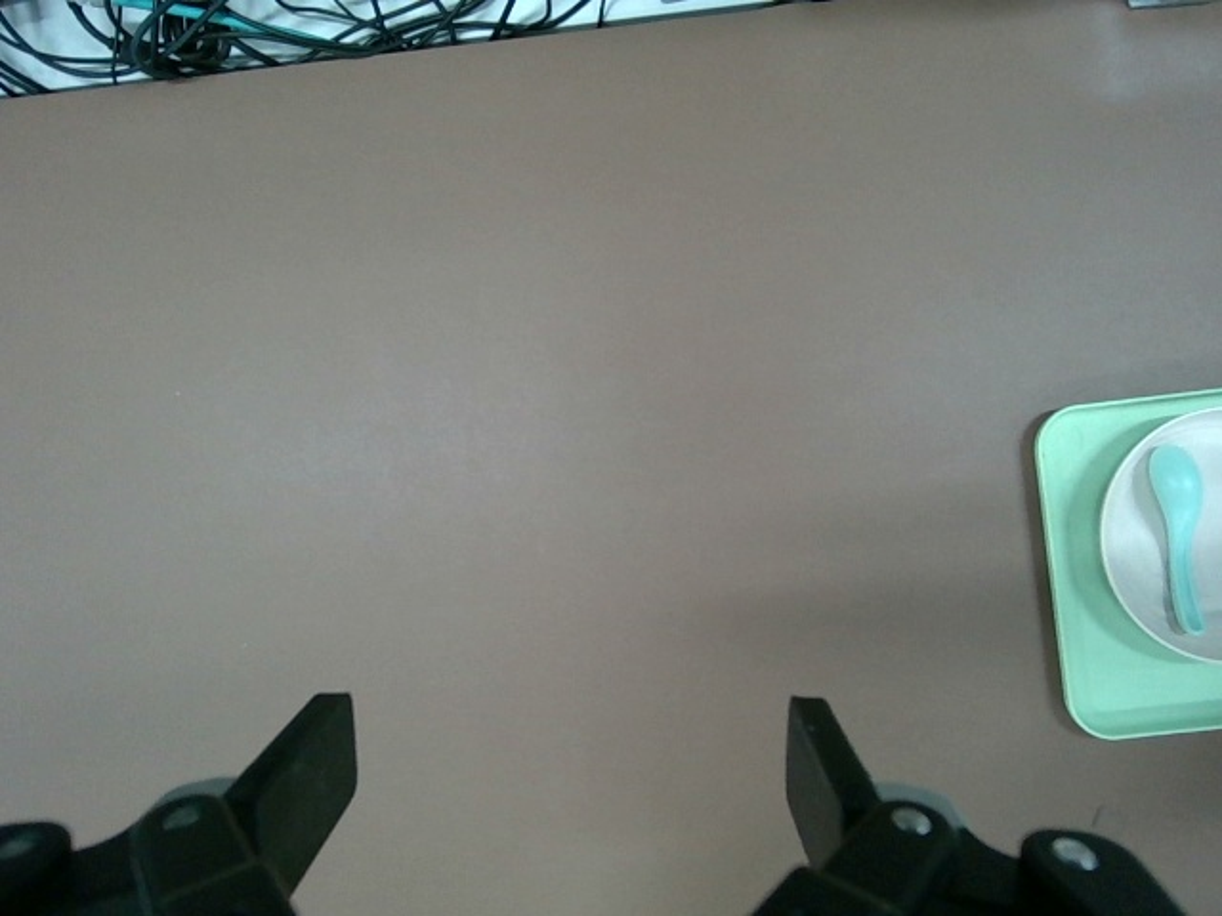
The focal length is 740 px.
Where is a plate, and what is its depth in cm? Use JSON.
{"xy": [1131, 523], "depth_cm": 57.9}
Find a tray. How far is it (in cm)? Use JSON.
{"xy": [1131, 687], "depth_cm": 58.6}
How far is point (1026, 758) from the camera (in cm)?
59.5
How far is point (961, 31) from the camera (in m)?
0.597
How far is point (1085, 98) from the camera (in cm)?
59.4
